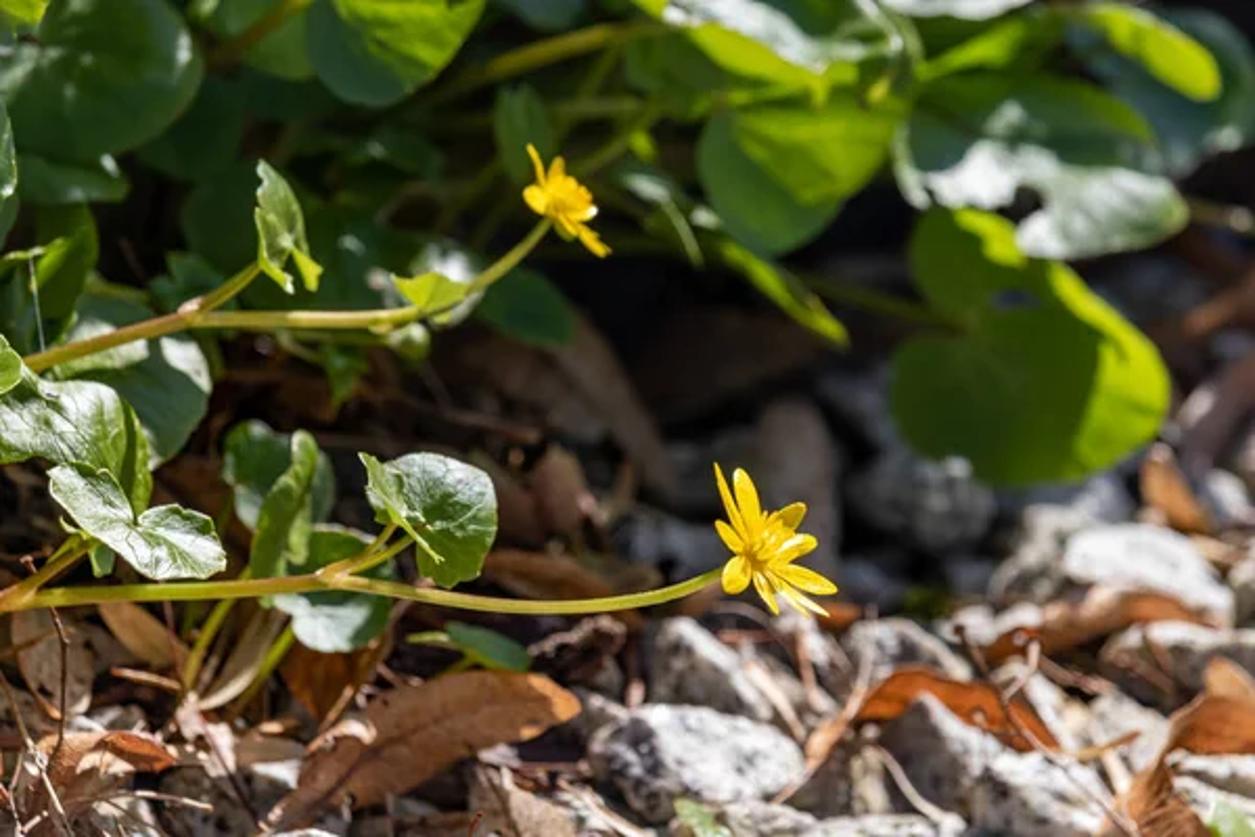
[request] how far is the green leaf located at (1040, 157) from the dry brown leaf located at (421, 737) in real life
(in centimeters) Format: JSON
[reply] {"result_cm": 21.8}
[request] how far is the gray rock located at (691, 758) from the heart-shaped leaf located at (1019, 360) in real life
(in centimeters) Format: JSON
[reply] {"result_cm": 17.8}
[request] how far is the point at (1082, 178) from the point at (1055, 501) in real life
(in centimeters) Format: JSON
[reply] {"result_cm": 8.7}
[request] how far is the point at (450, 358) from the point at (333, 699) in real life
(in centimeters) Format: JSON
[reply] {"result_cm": 13.6}
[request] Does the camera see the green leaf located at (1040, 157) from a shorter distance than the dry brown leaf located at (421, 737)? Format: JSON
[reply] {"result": false}
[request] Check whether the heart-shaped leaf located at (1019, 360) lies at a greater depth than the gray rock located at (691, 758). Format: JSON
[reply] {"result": true}
